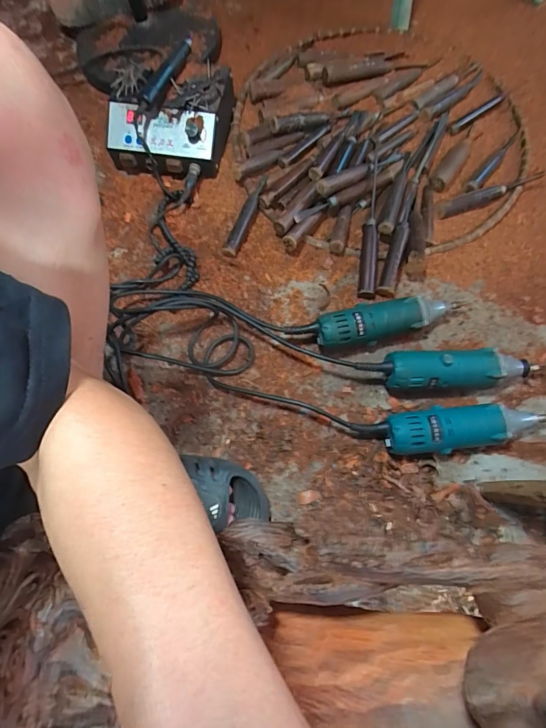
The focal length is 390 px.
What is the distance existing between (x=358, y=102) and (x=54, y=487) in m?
0.781

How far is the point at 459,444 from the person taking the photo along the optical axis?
19.34 inches

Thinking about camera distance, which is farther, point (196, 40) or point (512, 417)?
point (196, 40)

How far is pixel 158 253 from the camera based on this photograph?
0.622 m

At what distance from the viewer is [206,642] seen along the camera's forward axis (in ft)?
0.418

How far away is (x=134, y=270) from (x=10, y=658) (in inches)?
19.63

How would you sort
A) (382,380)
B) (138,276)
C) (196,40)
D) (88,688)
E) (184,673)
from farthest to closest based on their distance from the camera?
(196,40)
(138,276)
(382,380)
(88,688)
(184,673)

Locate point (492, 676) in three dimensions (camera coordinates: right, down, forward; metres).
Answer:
(0.094, 0.133, 0.166)

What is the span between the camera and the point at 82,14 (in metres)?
0.752

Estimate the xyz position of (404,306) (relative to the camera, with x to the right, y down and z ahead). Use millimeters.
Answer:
(180, -79, 535)

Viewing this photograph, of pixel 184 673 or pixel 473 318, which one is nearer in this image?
pixel 184 673

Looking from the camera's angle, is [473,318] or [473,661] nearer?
[473,661]

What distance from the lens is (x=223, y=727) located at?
0.360 feet

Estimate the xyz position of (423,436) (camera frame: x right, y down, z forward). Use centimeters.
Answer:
(18.6, 9.0, 48.1)

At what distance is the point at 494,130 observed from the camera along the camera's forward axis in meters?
0.701

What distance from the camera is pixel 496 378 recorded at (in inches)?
20.02

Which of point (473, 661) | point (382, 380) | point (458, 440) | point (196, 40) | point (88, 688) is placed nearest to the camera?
point (473, 661)

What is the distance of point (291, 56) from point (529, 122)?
46.0 centimetres

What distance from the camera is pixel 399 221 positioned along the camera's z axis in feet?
1.920

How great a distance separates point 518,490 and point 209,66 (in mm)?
756

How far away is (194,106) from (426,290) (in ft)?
1.526

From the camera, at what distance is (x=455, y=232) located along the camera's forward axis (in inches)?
24.76
